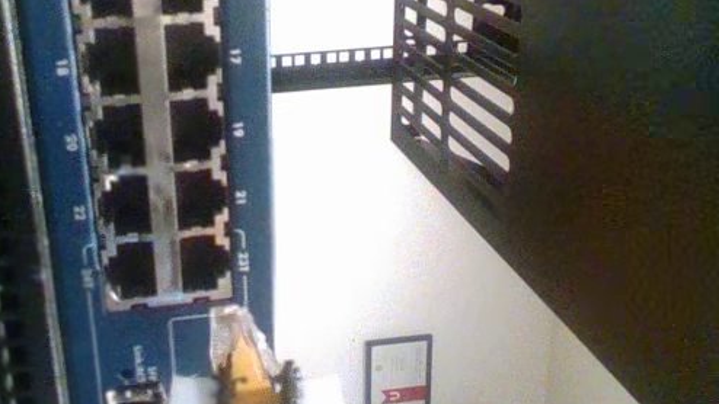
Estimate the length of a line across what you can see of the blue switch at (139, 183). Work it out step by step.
Actual size ~ 4.3 cm
Edge pixels: (43, 186), (270, 181)
Size in pixels = sqrt((270 - 43)**2 + (186 - 181)**2) = 227 px
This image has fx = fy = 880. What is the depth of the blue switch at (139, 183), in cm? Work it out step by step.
Depth = focal length * actual size / size in pixels = 880 * 4.3 / 227 = 16.7 cm
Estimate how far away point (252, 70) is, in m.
0.16
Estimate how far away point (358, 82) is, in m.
0.85
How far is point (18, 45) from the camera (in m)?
0.15
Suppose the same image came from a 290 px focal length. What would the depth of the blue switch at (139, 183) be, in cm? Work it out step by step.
Depth = focal length * actual size / size in pixels = 290 * 4.3 / 227 = 5.5 cm
